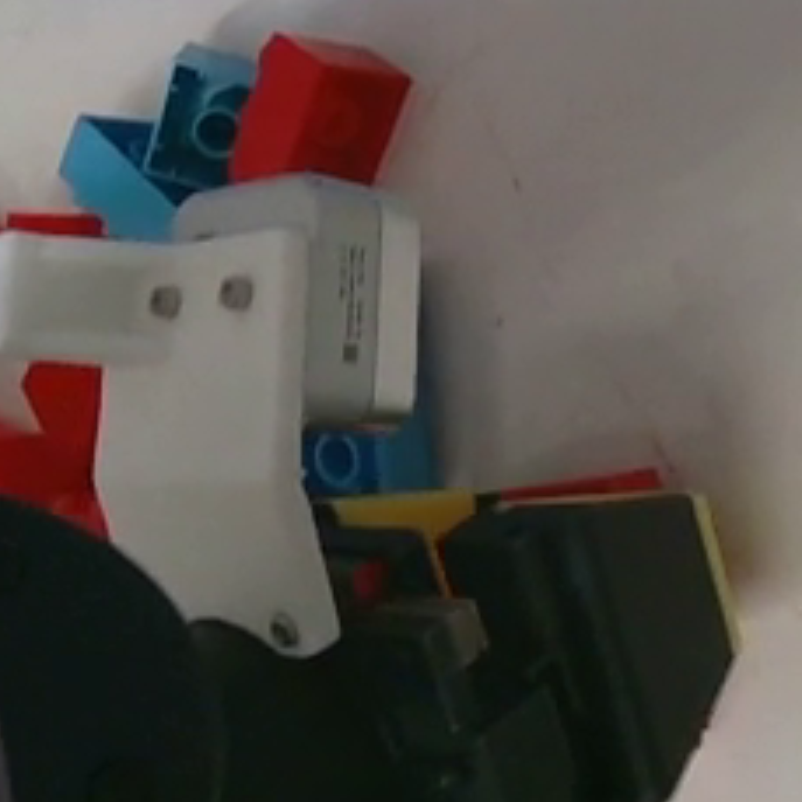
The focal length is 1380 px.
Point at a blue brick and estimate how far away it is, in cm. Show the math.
Location: (197, 131)
Opposite edges: (180, 187), (218, 52)
Size in the image = √((218 - 180)² + (187 - 52)²) = 140 px
Actual size ≈ 3.6 cm
Depth = focal length × actual size / size in the image = 1380 × 3.6 / 140 = 35.5 cm
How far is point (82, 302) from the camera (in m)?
0.22
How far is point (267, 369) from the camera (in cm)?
21.3
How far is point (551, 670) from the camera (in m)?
0.24
